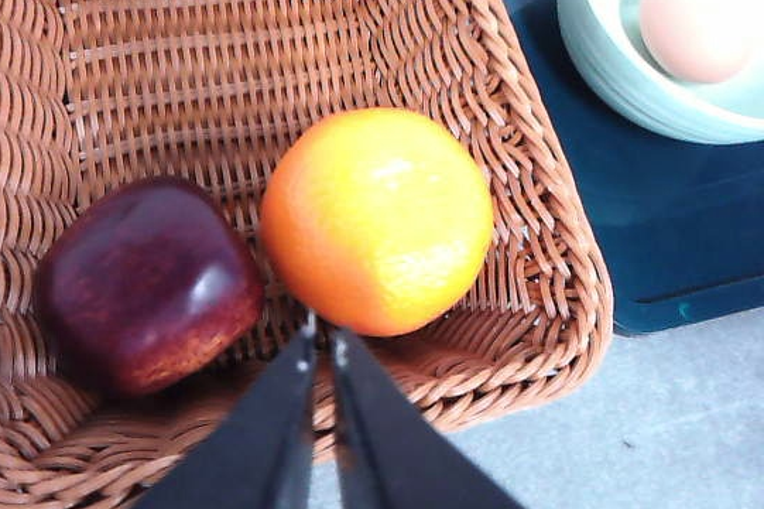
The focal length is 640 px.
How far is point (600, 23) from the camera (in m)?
0.254
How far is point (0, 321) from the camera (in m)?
0.183
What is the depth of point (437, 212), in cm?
19.5
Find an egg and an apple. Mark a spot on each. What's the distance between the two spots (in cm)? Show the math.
Egg: at (699, 21), depth ~ 31.2 cm
Apple: at (150, 286), depth ~ 17.5 cm
Difference in the image plane ~ 25.2 cm
Depth difference = 31.2 - 17.5 = 13.7 cm
Straight-line distance = sqrt(difference in the image plane**2 + depth difference**2) = sqrt(25.2**2 + 13.7**2) = 28.7 cm
